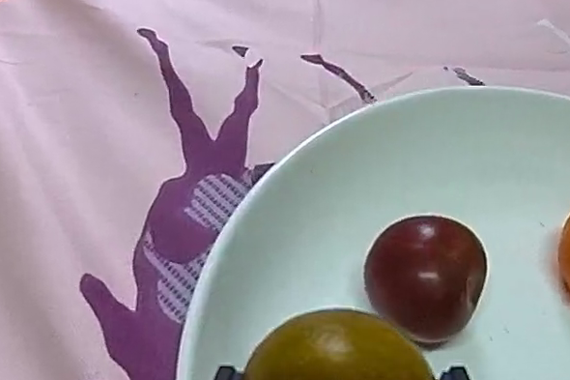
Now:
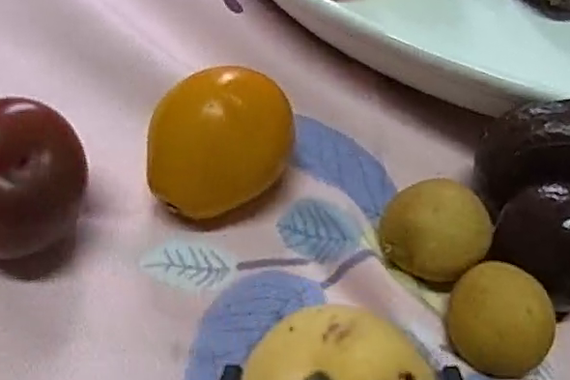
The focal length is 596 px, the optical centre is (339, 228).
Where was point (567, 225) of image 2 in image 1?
out of view
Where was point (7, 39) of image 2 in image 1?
out of view
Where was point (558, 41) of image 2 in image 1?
out of view
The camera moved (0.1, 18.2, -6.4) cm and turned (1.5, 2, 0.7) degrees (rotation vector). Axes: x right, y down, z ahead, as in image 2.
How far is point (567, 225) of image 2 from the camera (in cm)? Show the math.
Same point in image 1: out of view, so can't triangulate
Depth by eye ≈ 13.7 cm
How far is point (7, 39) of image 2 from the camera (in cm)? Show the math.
Same point in image 1: out of view, so can't triangulate
Depth by eye ≈ 19.6 cm
